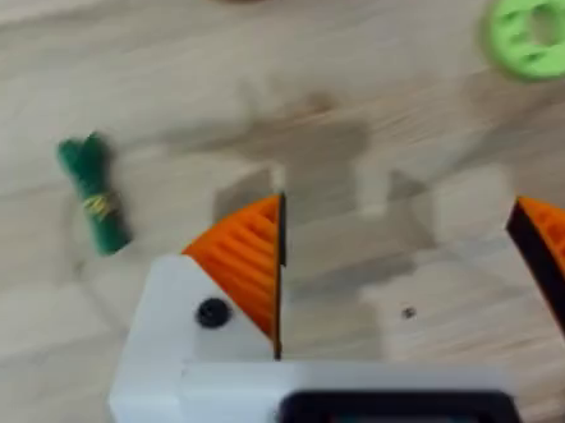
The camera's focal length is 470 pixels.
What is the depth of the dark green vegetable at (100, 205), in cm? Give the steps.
Physical size ≈ 9.6 cm
Opposite edges: (78, 139), (116, 250)
Size in the image = √((116 - 78)² + (250 - 139)²) = 117 px
Depth = focal length × physical size / size in the image = 470 × 9.6 / 117 = 38.6 cm
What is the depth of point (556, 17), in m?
0.41
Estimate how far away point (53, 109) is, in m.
0.39
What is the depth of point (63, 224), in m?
0.40
